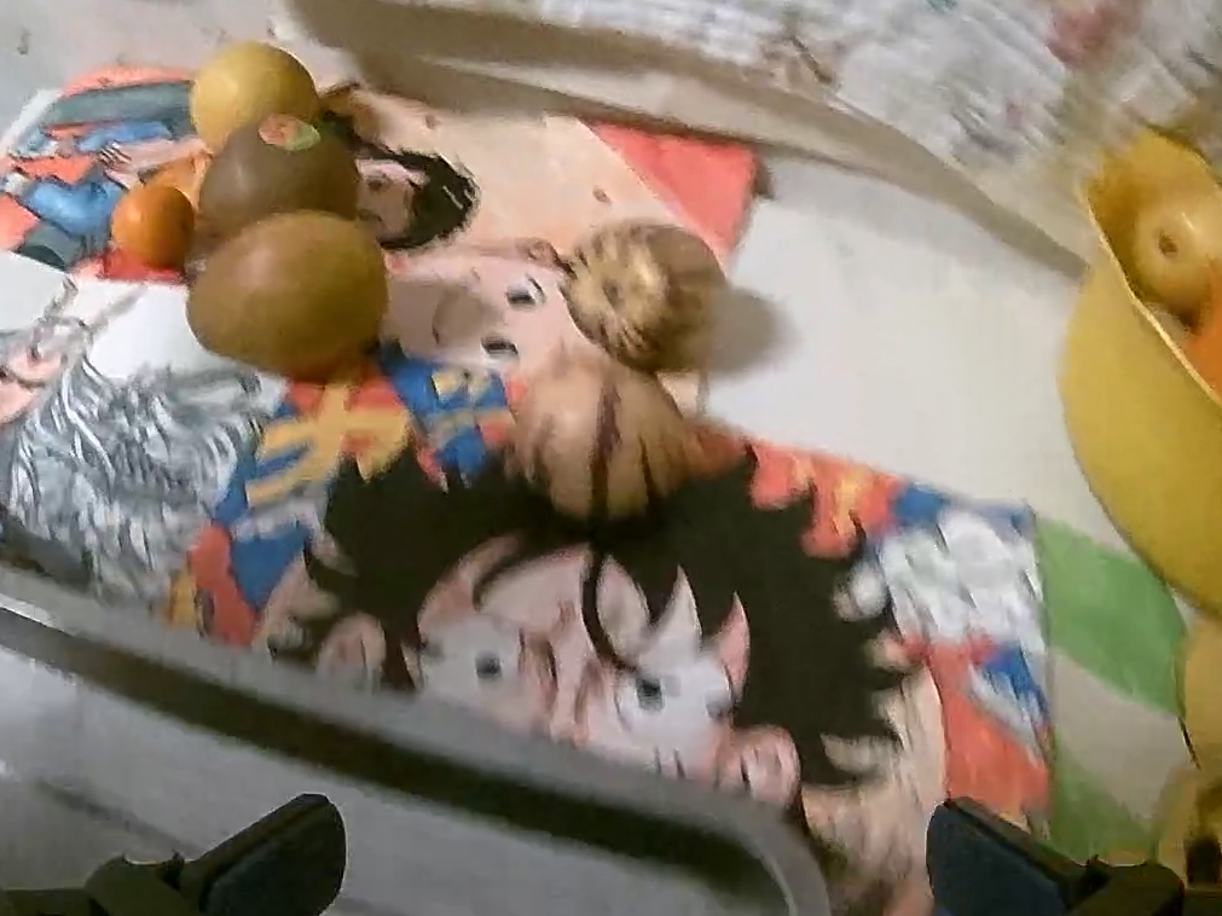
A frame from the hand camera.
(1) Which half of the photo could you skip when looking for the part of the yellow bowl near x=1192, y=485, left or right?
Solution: left
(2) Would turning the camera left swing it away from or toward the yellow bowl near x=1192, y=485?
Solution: away from
